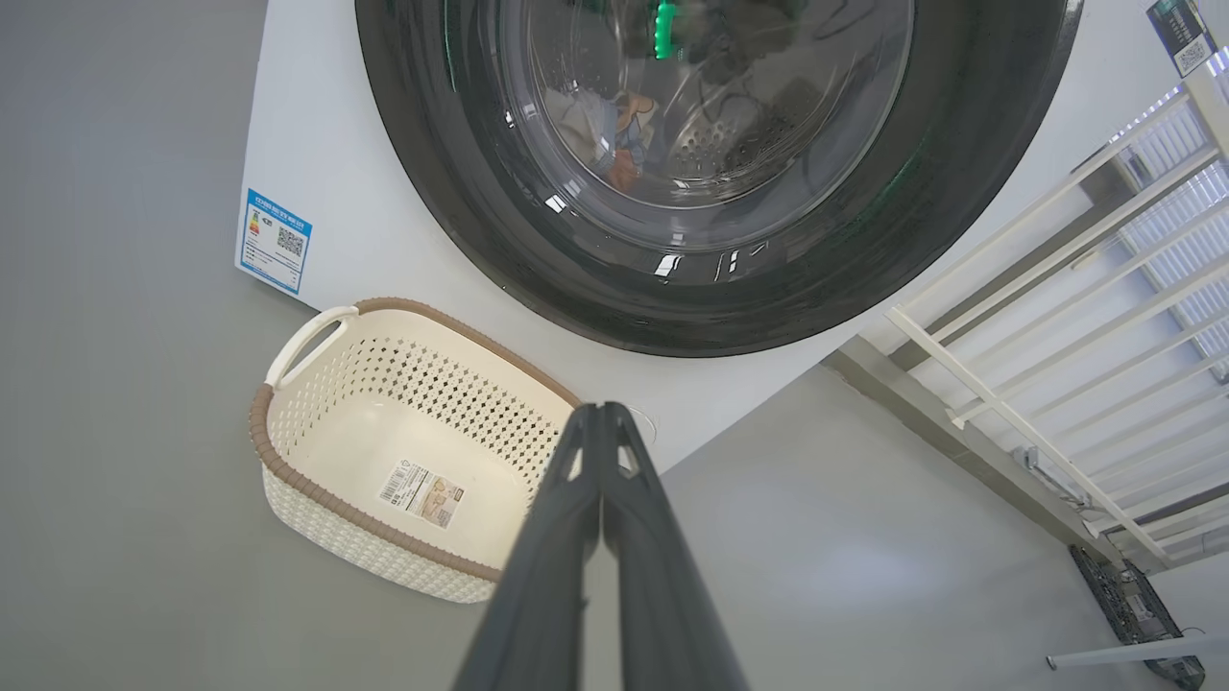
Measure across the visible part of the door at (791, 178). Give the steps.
Real span: about 43.3 cm
Opposite edges: (410, 178), (1007, 178)
Span in the image = 1007 - 410 = 597 px
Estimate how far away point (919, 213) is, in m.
0.328
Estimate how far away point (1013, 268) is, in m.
1.271
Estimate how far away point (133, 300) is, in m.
0.435
